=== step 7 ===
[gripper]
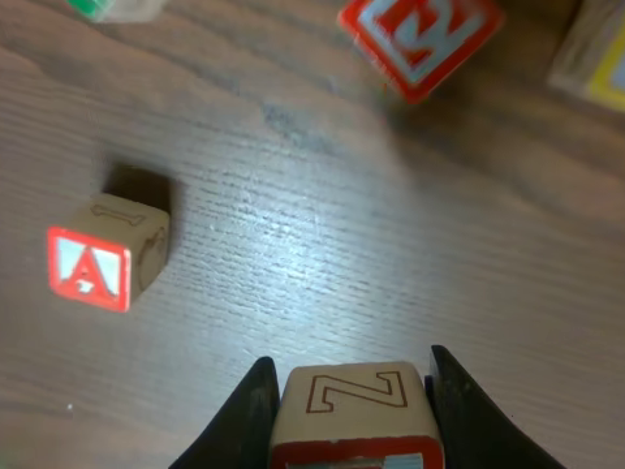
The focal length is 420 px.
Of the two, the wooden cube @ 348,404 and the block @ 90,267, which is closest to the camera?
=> Pretty sure it's the wooden cube.
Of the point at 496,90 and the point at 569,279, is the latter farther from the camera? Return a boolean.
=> True
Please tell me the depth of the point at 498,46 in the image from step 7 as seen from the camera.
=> Close to 0.126 meters.
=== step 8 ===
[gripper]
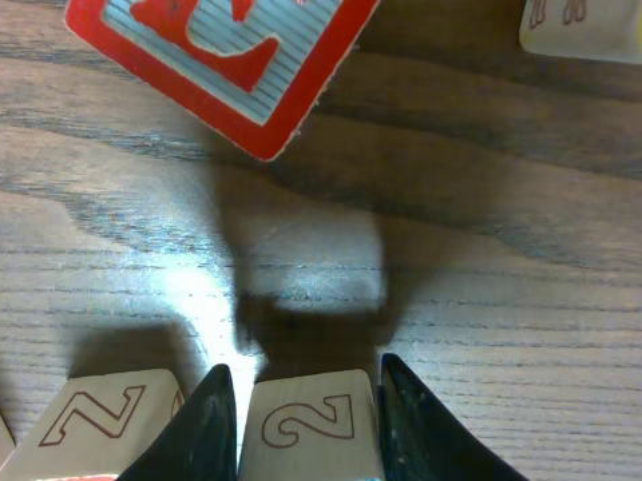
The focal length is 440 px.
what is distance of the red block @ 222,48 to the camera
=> 0.050 meters, roughly.
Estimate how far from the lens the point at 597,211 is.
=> About 0.091 meters from the camera.
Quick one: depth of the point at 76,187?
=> It's about 0.088 meters away.
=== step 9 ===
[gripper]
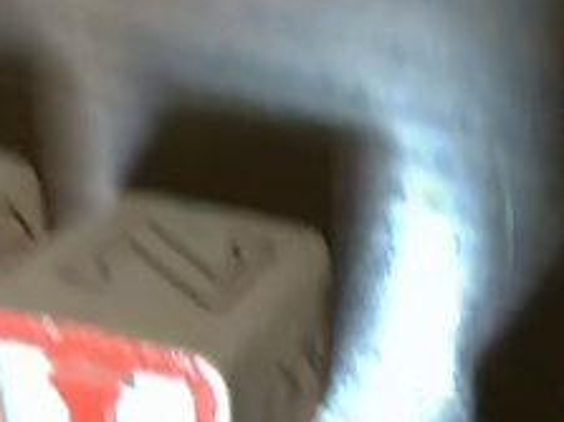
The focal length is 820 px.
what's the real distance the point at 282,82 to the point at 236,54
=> Roughly 0.006 meters.
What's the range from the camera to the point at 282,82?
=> Estimated at 0.096 meters.
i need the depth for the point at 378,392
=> 0.108 meters, roughly.
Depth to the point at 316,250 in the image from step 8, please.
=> Somewhere near 0.094 meters.
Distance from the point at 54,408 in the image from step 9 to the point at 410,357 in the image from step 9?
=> 0.043 meters or so.
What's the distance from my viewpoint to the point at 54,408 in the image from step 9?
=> Approximately 0.086 meters.
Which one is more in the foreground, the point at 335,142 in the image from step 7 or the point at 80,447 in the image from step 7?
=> The closer one is the point at 335,142 in the image from step 7.
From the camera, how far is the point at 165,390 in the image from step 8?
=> About 0.104 meters from the camera.
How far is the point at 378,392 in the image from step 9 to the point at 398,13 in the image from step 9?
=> About 0.049 meters.
